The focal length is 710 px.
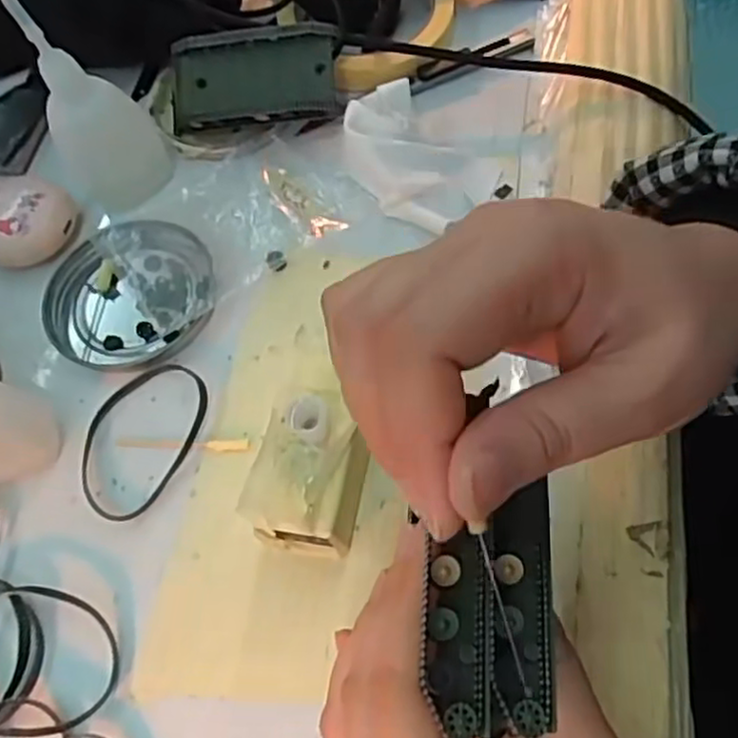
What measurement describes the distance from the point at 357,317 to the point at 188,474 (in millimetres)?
168

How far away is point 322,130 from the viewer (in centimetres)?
38.3

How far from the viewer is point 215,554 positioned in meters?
0.294

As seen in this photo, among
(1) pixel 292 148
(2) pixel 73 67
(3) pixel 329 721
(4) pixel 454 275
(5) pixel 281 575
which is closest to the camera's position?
(4) pixel 454 275

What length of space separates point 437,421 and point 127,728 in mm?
199

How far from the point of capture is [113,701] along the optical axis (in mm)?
276

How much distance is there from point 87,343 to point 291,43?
178 mm

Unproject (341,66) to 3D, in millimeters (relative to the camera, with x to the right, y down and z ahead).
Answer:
(-13, -163, 381)

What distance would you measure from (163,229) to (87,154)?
46 millimetres

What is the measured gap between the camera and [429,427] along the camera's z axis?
0.149 metres

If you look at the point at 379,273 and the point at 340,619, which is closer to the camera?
the point at 379,273

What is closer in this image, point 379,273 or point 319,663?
point 379,273

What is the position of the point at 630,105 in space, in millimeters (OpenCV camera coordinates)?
(136, -137, 351)

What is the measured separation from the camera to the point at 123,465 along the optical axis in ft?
1.046

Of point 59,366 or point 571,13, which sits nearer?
point 59,366

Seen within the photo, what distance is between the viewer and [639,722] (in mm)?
241

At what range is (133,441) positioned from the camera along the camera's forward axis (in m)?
0.323

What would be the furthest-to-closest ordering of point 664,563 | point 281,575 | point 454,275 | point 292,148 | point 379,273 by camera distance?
point 292,148, point 281,575, point 664,563, point 379,273, point 454,275

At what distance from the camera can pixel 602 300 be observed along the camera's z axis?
6.31 inches

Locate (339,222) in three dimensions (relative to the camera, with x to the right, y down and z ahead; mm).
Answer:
(-13, -72, 350)

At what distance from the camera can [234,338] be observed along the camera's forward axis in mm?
333

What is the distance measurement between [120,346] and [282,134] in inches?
5.48

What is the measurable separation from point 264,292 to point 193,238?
5.1 cm
